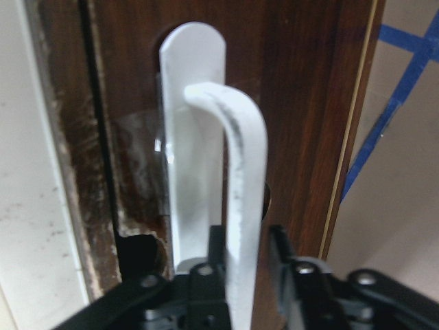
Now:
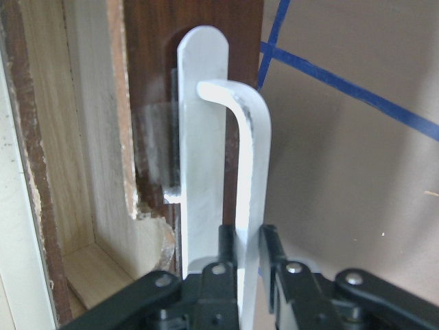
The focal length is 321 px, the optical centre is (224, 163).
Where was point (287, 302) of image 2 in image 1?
on the gripper
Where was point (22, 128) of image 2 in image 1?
[80, 209]
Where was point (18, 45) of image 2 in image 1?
[73, 68]
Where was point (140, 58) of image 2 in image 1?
moved
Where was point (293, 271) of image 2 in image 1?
on the gripper
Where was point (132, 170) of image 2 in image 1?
moved
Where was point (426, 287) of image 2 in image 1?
out of view
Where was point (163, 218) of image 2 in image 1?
moved
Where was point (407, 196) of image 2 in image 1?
out of view
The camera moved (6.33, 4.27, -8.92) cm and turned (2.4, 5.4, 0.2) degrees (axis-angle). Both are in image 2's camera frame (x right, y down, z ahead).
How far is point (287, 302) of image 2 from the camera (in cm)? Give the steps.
Same point in image 1: it moves with the camera, so can't triangulate
Estimated depth: about 9.3 cm
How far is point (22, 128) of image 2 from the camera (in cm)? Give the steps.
Same point in image 1: (80, 209)
Lens distortion: small
Without the rotation = (80, 209) rotated by (-2.4, -5.4, -0.2) degrees = (41, 226)
Disparity in y = 226 - 128 = 98 px
Pixels from centre = 226 - 163 = 63 px
Depth = (focal length * move down - pixels from centre * move ahead) / disparity = (321 * 4.27 - 63 * (-8.92)) / 98 = (1370.67 - (-561.96)) / 98 = 1932.63 / 98 = 19.7 cm
